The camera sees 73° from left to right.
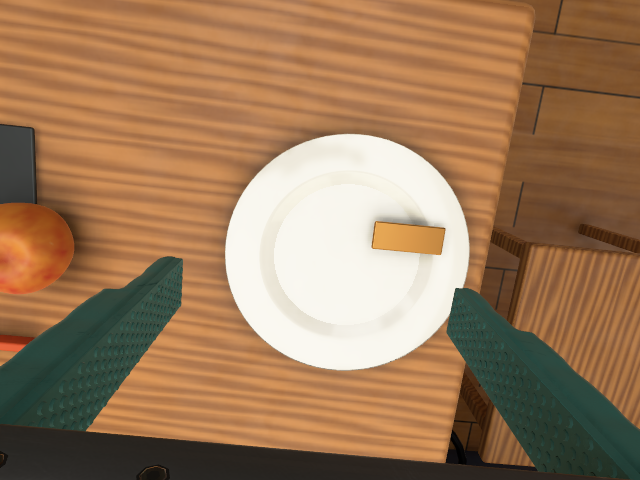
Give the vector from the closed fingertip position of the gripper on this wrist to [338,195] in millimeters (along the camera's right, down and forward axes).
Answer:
(20, -74, 246)

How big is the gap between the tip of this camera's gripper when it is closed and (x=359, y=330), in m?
0.290

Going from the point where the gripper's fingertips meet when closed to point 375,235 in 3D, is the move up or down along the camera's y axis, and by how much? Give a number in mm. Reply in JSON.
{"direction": "up", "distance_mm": 32}

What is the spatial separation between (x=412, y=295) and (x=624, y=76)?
1.117 meters

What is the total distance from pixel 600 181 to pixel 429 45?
105.8 centimetres

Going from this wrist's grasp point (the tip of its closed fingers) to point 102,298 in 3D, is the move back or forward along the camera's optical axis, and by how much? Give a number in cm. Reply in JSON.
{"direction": "back", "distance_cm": 6.0}

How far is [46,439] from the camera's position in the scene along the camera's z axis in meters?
0.069

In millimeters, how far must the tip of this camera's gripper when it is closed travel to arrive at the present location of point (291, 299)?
275

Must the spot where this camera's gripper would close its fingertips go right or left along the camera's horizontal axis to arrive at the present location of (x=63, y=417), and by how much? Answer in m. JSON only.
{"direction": "left", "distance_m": 0.062}

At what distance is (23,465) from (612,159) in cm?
146.5

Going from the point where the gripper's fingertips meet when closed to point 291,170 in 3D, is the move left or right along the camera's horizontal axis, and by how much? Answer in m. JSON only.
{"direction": "left", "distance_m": 0.028}

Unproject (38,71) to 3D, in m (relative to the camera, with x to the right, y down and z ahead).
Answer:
(-0.277, -0.166, 0.424)

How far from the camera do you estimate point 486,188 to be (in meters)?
0.459

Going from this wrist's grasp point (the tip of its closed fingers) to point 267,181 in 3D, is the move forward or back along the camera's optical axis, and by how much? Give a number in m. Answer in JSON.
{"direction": "forward", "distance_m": 0.232}

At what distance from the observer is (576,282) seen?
2.588ft

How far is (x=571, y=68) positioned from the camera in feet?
3.795

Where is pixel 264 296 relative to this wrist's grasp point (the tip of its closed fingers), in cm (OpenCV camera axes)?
(-5.9, 3.4, 26.0)

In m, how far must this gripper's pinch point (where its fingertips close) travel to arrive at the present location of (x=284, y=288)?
0.271

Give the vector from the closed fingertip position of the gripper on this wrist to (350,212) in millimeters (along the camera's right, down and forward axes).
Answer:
(33, -56, 250)

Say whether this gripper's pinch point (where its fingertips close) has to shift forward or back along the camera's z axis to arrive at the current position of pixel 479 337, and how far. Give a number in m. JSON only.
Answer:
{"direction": "back", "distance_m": 0.034}
